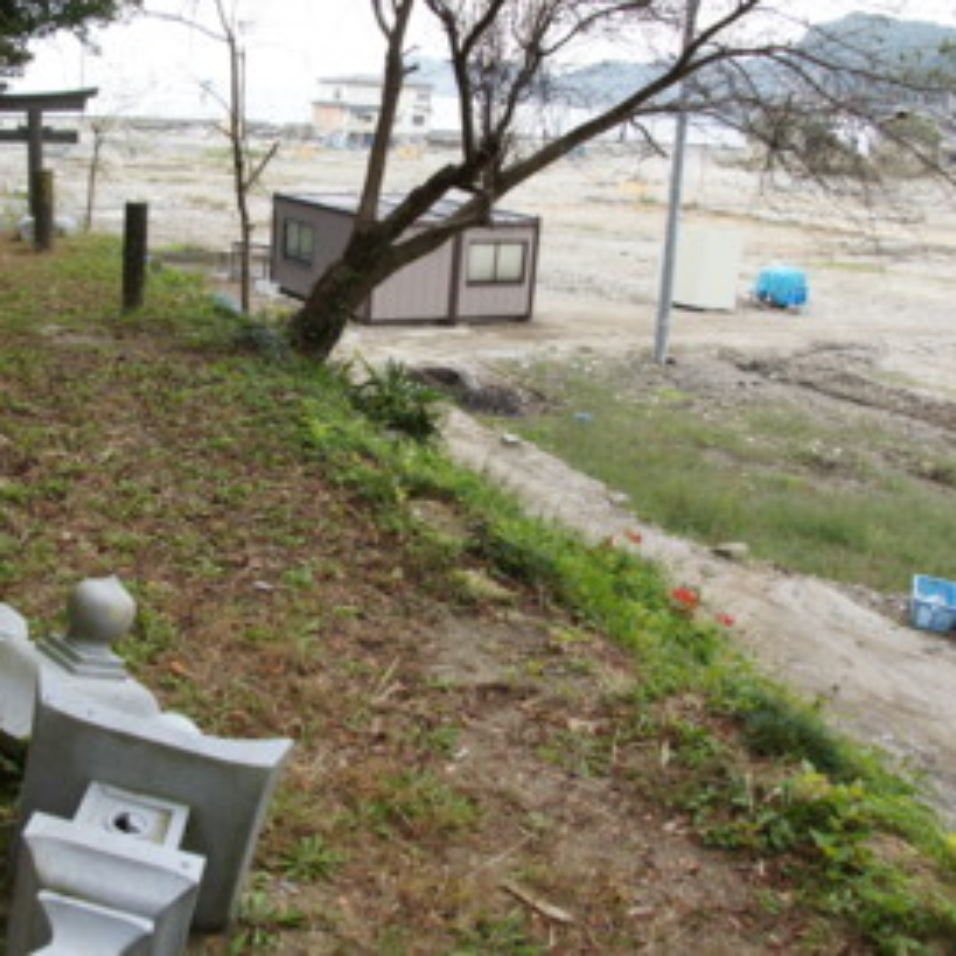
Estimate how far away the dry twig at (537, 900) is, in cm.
242.9
